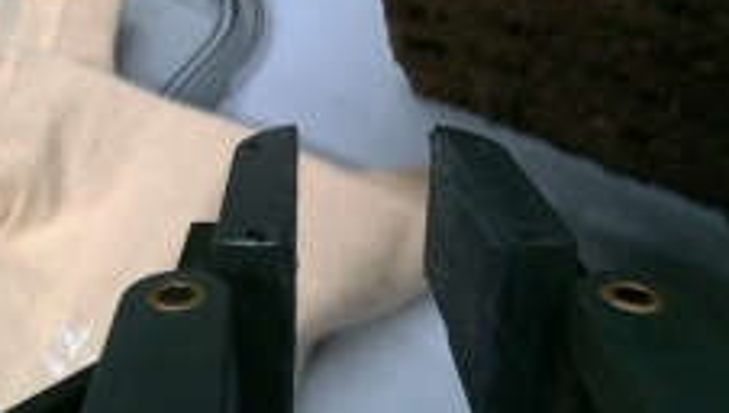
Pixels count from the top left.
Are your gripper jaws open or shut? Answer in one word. Open
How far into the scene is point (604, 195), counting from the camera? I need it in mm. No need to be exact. 159 mm
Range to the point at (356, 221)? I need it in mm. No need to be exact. 135 mm
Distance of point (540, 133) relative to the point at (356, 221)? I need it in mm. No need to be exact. 55 mm
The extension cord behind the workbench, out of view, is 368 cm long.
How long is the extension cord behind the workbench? 368 cm
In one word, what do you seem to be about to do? Grasping
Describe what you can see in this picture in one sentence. Two black gripper jaws are held above a piece of beige fabric on a pale surface, with a dark brown textured object at the upper right and a curved grey object at the upper left.
